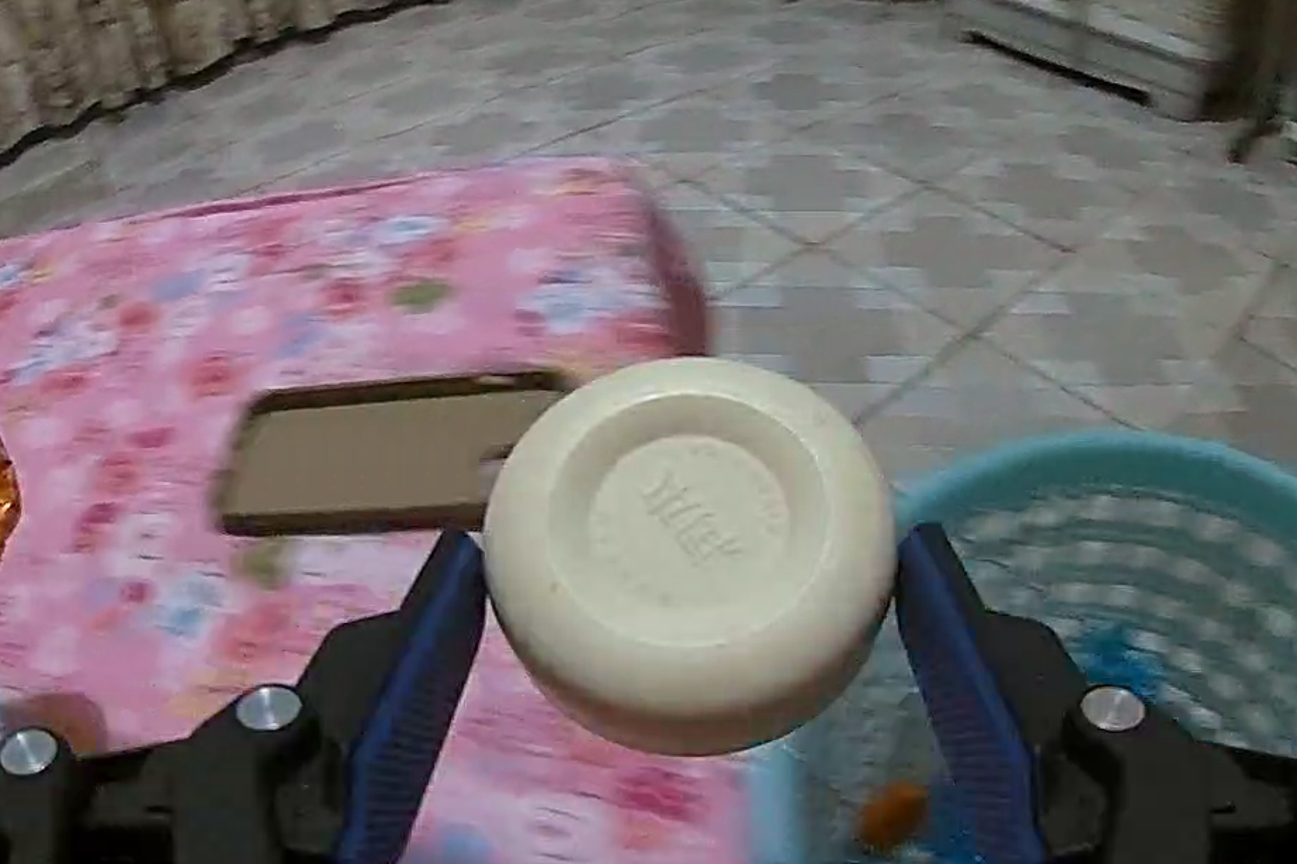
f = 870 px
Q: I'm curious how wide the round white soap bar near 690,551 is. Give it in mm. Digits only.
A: 57
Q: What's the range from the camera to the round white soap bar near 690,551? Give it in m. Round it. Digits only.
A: 0.11
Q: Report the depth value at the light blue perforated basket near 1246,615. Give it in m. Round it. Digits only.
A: 0.28
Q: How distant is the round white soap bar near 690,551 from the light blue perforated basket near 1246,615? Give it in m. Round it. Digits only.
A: 0.29
